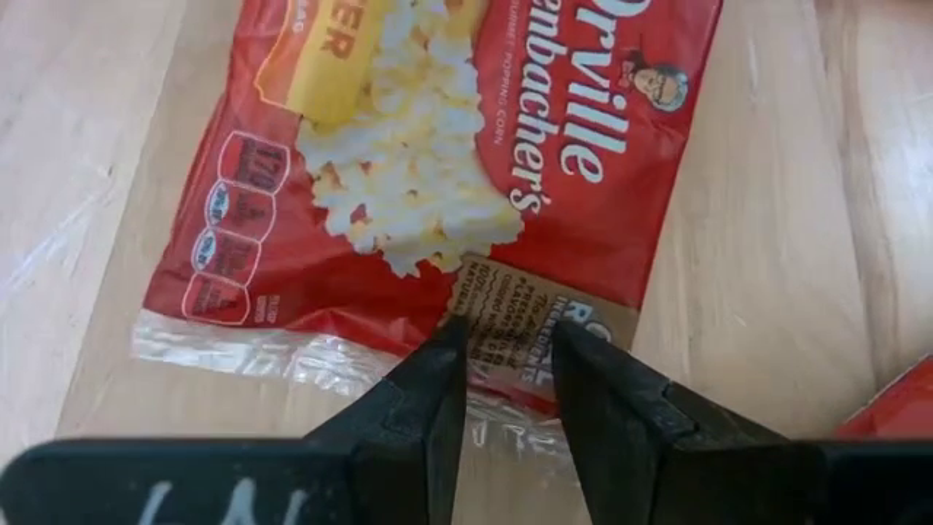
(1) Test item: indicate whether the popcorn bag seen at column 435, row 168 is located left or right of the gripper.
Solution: left
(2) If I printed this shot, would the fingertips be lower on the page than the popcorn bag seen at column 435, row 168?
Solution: yes
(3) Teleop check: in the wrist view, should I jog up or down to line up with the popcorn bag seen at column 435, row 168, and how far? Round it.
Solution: up by 4 centimeters
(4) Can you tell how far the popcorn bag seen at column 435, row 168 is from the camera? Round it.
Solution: 10 centimeters
